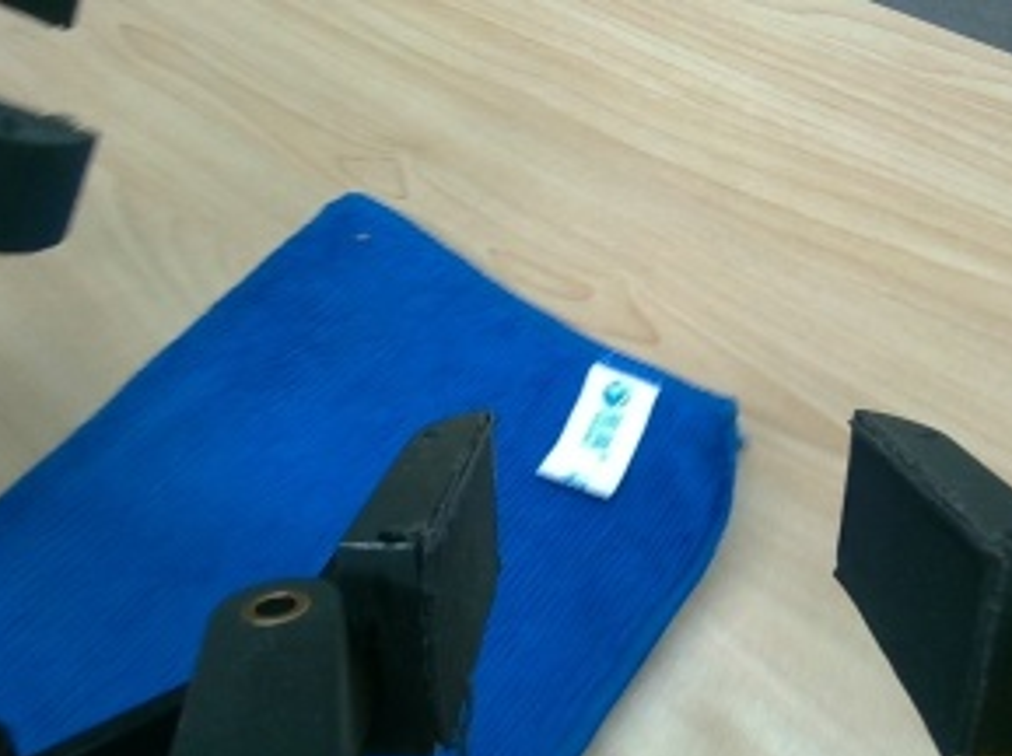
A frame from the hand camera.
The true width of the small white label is 2 cm.
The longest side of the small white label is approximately 3 cm.
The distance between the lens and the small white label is 19 cm.
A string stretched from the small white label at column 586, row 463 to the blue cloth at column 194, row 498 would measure 10 cm.
